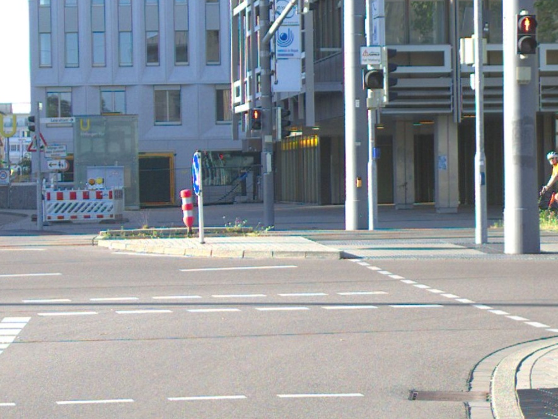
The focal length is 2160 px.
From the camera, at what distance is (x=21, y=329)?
18.9 m

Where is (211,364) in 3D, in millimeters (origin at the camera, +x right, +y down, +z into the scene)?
(-484, 1106, 15545)

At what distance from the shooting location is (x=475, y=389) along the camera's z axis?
14.1 meters

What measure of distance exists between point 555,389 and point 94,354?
4.06 m

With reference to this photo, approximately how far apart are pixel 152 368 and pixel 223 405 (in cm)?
245

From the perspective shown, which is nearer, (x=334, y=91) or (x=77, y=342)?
(x=77, y=342)

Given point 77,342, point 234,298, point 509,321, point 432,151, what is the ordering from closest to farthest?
point 77,342 < point 509,321 < point 234,298 < point 432,151

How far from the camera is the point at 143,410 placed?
1294cm

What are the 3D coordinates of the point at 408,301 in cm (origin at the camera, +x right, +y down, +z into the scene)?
(132, 93, 2202)

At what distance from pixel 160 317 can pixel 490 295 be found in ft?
13.7

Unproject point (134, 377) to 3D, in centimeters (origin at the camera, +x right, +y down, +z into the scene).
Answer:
(-99, 115, 1484)

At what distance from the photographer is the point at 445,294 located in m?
23.1

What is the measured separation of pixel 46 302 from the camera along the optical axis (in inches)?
874

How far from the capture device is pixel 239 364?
15479 millimetres

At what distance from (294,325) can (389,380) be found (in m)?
4.83

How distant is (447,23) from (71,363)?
5754 cm

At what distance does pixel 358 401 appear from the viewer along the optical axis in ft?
44.1

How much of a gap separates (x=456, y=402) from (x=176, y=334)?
5.34 m

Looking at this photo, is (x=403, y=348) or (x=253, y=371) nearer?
(x=253, y=371)

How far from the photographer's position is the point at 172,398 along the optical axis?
13484mm

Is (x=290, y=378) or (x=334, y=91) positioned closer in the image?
(x=290, y=378)

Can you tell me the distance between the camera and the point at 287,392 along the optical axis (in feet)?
45.3

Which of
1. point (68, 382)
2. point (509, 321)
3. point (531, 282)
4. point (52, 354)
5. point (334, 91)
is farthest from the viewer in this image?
point (334, 91)
